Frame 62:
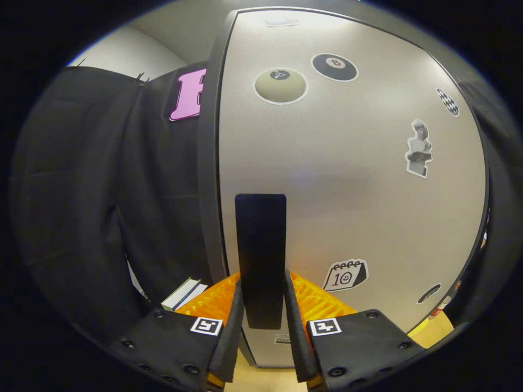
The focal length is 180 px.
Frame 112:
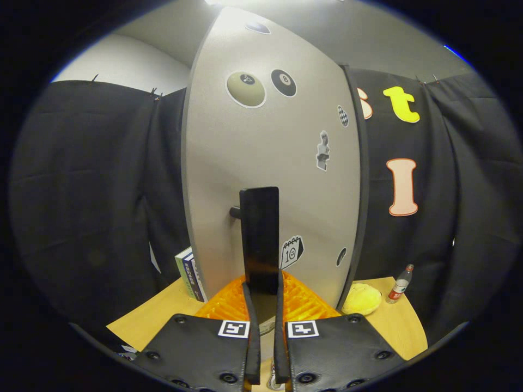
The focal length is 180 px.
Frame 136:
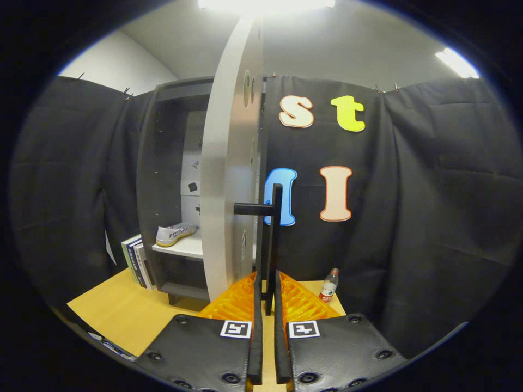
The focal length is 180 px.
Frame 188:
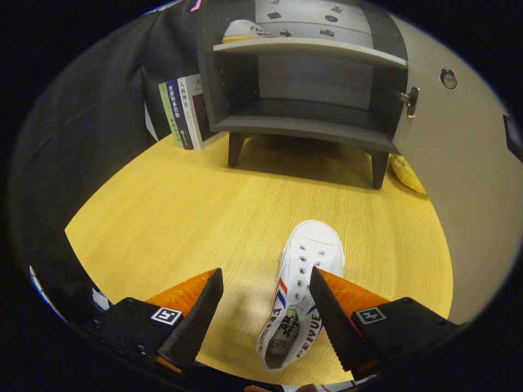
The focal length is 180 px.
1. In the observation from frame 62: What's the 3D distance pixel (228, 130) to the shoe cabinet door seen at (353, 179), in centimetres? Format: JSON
{"estimate_cm": 11.0}
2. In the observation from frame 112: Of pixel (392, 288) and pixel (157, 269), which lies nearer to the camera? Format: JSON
{"estimate": "pixel (392, 288)"}
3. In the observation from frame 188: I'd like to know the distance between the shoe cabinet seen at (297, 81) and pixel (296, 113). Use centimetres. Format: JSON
{"estimate_cm": 19.8}
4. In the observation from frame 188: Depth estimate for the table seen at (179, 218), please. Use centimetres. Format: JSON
{"estimate_cm": 30.5}
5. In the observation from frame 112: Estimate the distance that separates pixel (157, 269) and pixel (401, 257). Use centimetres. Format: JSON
{"estimate_cm": 139.5}
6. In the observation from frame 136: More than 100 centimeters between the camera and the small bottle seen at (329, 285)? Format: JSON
{"estimate": false}
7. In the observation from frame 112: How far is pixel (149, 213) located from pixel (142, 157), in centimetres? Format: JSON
{"estimate_cm": 38.0}
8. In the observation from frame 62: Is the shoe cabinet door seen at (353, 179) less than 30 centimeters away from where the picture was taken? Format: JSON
{"estimate": true}
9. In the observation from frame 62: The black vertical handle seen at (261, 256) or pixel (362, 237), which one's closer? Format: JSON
{"estimate": "black vertical handle seen at (261, 256)"}
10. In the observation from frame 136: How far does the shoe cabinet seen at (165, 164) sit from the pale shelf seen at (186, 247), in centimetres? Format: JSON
{"estimate_cm": 34.5}
